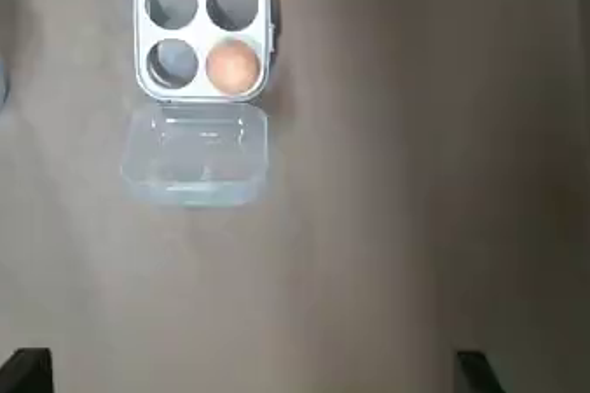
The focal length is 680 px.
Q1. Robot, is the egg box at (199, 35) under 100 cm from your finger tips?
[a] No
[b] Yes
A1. b

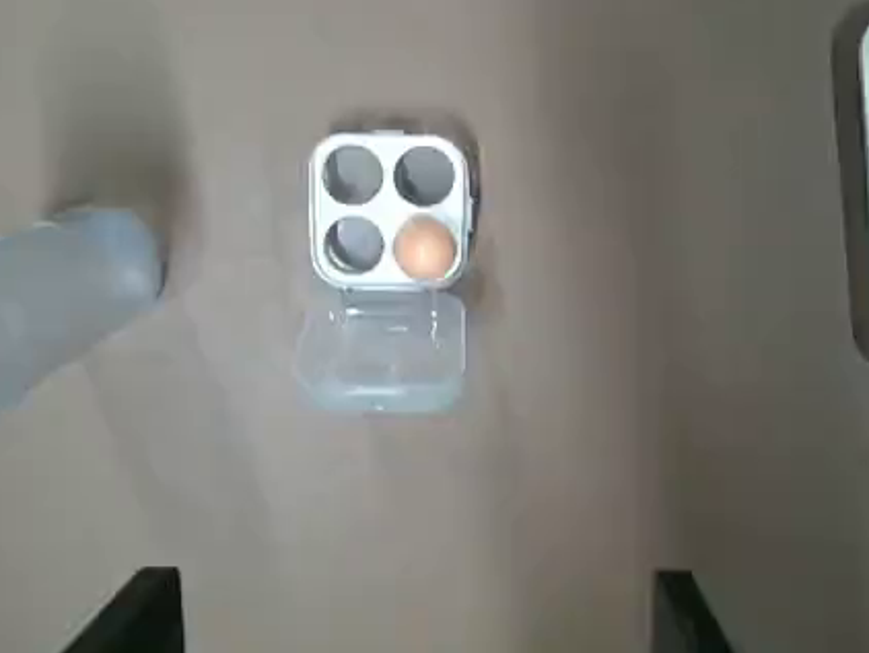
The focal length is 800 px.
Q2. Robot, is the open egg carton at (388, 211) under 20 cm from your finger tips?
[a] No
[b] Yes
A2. a

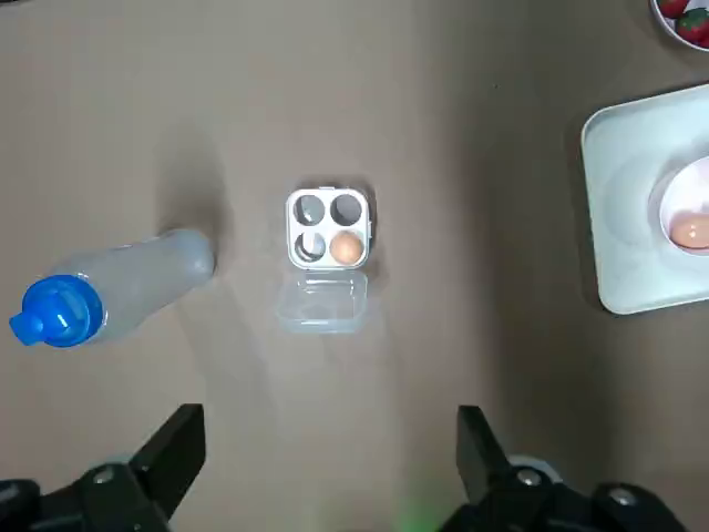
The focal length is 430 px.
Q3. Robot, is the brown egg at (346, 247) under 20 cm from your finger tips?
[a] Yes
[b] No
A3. b

